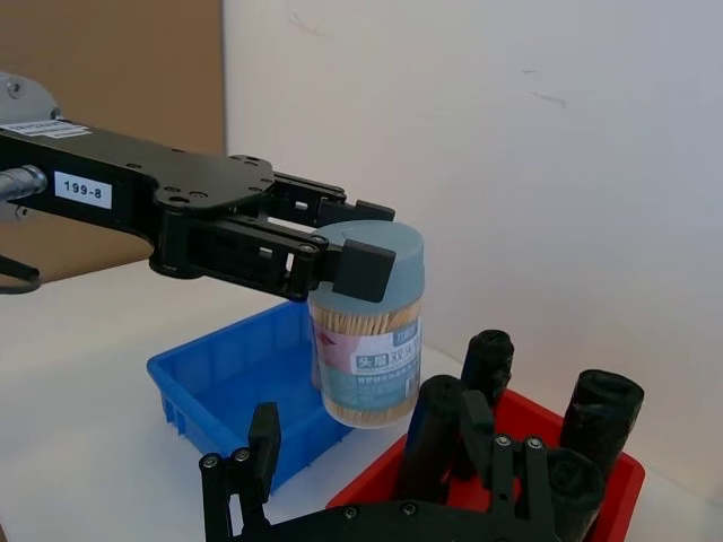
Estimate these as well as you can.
Question: Between the spot at (671, 395) and the spot at (50, 513), what's closest to the camera?
Answer: spot at (50, 513)

Question: Of the two, the spot at (526, 229) and the spot at (576, 120), which one is farther back?
Answer: spot at (526, 229)

Question: How far is the spot at (318, 454) from me, looking through this camera? [centimeters] Leave out the unit.
Answer: 44.7

Question: Camera distance of the spot at (557, 379)? [centimeters] Leave out the unit.
Answer: 53.3

